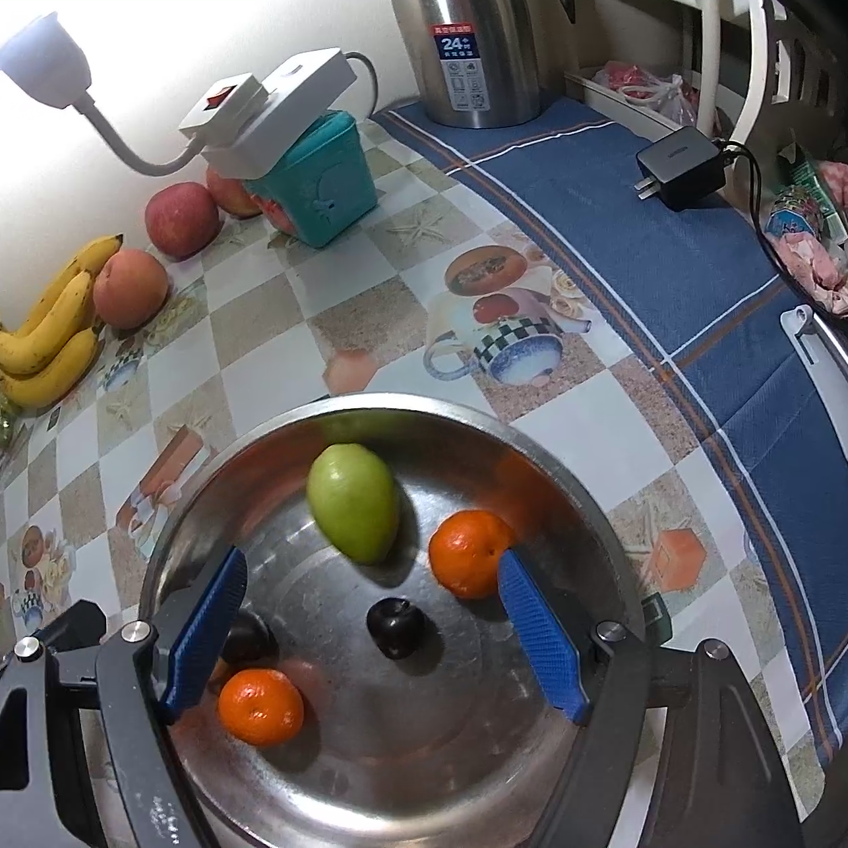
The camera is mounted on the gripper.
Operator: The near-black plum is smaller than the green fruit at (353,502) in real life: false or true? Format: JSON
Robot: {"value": "true"}
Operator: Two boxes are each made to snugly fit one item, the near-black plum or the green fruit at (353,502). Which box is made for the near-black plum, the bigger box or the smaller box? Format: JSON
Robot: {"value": "the smaller box"}
